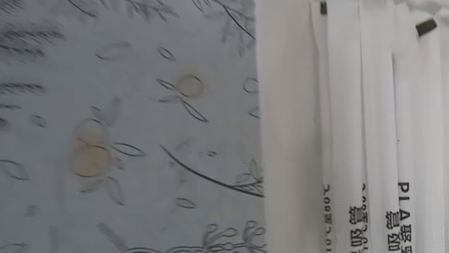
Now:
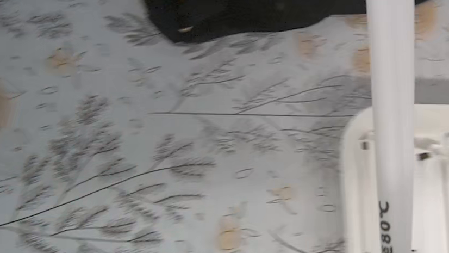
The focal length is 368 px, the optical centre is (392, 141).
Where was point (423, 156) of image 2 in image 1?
[424, 29]
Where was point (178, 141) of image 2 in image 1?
out of view
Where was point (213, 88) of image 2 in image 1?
out of view
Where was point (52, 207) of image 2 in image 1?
out of view
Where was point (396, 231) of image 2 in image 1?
moved
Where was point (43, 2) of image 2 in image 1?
out of view
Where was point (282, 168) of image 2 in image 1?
[183, 45]
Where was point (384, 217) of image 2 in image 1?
moved
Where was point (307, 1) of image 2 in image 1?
out of view
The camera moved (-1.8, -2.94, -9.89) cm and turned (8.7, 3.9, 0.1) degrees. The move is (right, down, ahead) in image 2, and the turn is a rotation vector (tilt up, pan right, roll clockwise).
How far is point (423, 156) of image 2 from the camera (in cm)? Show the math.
In image 1: (424, 29)
Lens distortion: small, but non-square pixels can throw off triangulation
Depth by eye ~ 25.0 cm
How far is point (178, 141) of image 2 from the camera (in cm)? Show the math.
In image 1: out of view, so can't triangulate
Depth by eye ~ 22.4 cm
